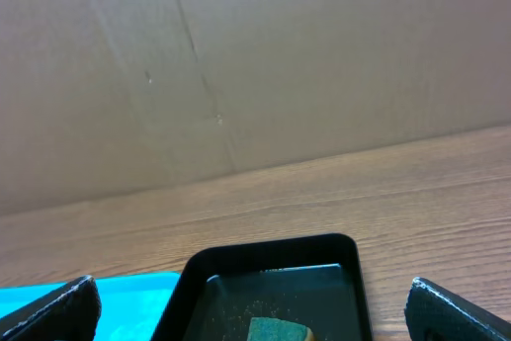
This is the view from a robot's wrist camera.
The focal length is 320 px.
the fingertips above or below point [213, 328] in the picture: above
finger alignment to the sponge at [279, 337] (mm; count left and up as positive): [-22, -155]
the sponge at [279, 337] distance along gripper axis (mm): 110
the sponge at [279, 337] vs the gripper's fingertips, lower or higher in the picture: lower
